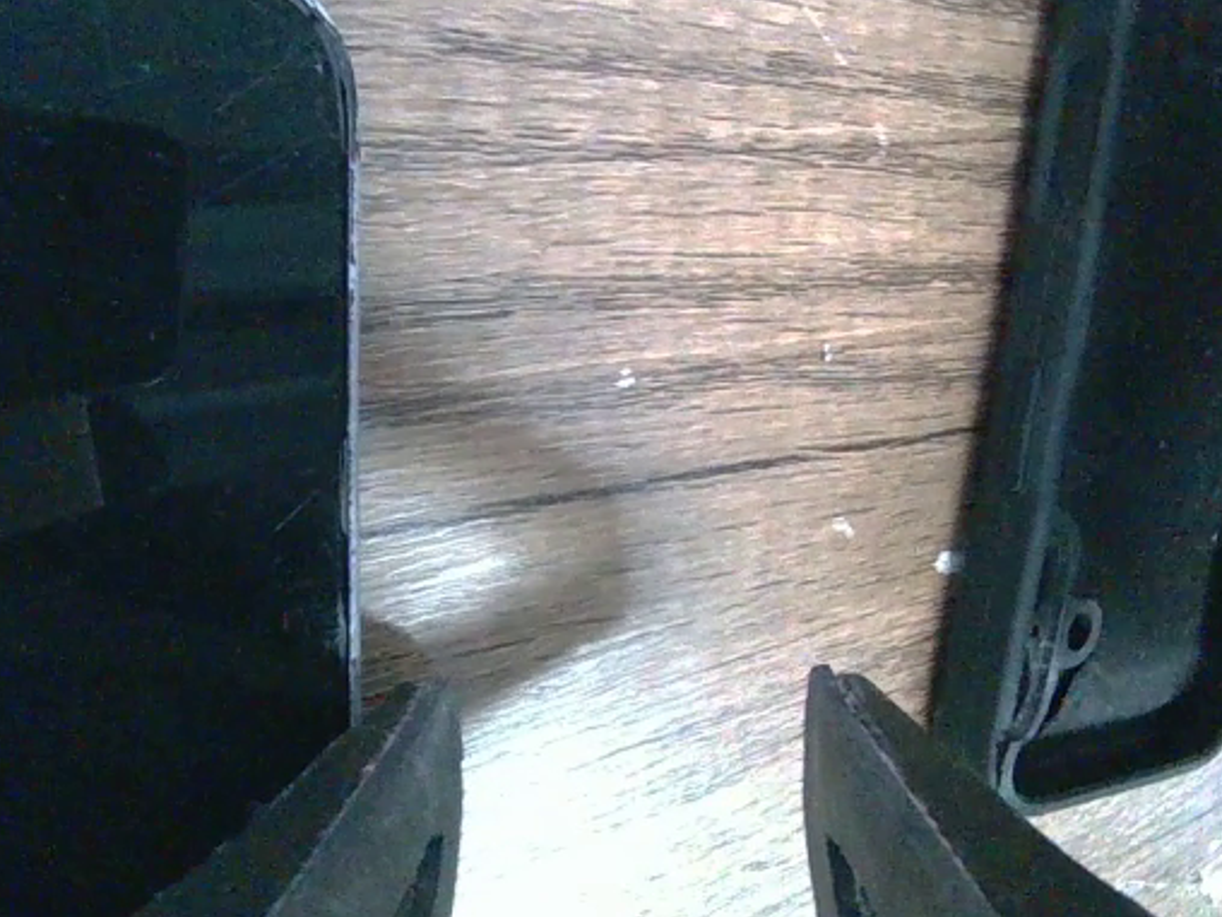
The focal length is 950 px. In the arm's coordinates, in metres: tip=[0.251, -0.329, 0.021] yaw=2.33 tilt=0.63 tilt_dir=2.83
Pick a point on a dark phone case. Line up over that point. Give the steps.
Dark phone case: at (1158, 347)
Where the gripper would land: (568, 686)
Gap right in the picture ≈ 0.109 m
Gap up in the picture ≈ 0.032 m
Picture right, in the arm's axes = (cos(yaw), sin(yaw)) = (cos(2.33), sin(2.33)) = (-0.688, 0.725)
Picture up, in the arm's axes = (-sin(yaw), cos(yaw)) = (-0.725, -0.688)
Move = gap right * picture right + gap up * picture up = 0.109 * (-0.688, 0.725) + 0.032 * (-0.725, -0.688) = (-0.098, 0.057) m
Goal = tip + move = (0.251, -0.329) + (-0.098, 0.057) = (0.153, -0.272) m
Distance to move = sqrt((-0.098)^2 + 0.057^2) = 0.113 m
Lined up to begin with (within 0.02 m)? 0.113 >= 0.02, so no
